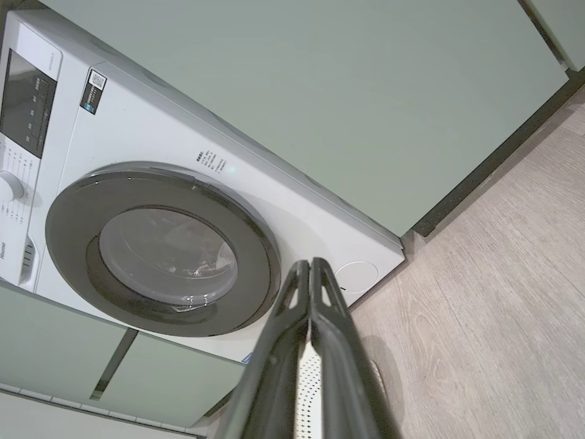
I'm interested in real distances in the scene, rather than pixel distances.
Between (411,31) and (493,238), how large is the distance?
41.0 centimetres

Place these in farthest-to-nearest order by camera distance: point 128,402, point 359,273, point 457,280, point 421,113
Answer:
point 128,402 > point 359,273 > point 457,280 > point 421,113

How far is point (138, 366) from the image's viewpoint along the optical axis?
37.44 inches

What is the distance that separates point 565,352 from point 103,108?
78.4cm

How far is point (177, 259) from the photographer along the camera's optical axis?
0.729 m

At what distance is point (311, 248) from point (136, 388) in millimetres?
849

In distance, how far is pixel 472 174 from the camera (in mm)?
603

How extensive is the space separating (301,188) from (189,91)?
0.256 metres

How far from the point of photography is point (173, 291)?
2.554 ft

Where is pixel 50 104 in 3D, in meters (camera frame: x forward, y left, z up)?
(0.489, 0.392, 0.187)

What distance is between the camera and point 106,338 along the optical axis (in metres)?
0.858

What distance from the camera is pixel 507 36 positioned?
44.7 centimetres

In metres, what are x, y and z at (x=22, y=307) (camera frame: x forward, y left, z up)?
(0.762, 0.683, -0.223)

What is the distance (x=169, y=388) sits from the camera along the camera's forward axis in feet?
3.405

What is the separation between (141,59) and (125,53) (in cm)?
2.3

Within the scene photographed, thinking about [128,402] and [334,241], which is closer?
[334,241]

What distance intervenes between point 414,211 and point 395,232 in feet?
0.207

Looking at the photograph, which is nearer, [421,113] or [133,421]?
[421,113]

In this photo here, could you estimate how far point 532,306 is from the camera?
0.447m

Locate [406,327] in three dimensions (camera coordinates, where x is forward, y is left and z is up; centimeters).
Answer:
(64.3, -25.3, -23.9)

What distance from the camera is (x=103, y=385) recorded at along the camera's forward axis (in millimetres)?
1018

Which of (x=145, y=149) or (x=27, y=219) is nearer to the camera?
(x=145, y=149)

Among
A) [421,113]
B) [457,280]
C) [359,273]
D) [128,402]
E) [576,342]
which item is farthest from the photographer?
[128,402]
